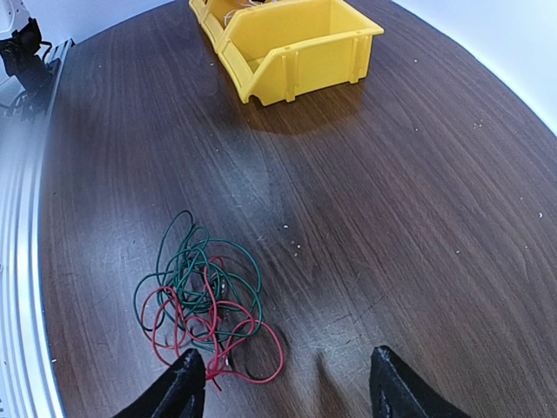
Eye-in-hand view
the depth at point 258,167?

Roughly 29.4 cm.

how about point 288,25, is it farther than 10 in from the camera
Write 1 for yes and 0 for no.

1

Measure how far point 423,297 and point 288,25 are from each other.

Roughly 36.5 cm.

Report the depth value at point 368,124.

Roughly 31.5 cm.

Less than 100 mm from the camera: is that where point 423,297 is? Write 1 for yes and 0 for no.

0

